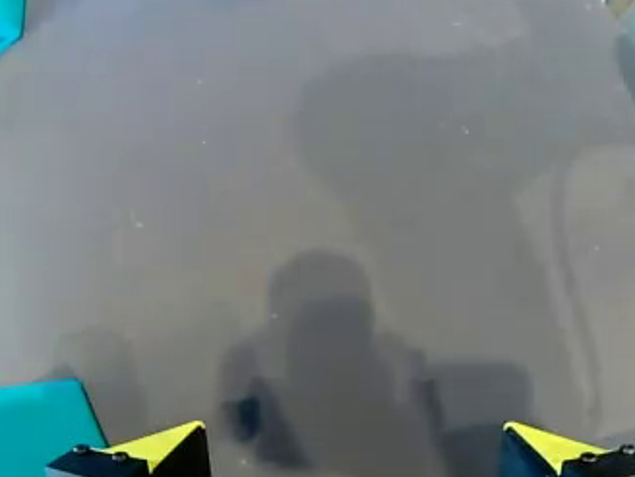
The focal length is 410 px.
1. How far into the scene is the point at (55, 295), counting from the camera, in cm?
28.7cm
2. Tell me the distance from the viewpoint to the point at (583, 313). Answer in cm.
26.8cm
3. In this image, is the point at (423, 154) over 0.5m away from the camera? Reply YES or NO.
NO
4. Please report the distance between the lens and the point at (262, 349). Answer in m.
0.272m
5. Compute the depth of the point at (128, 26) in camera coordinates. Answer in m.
0.346m
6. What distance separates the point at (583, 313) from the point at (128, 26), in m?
0.492m
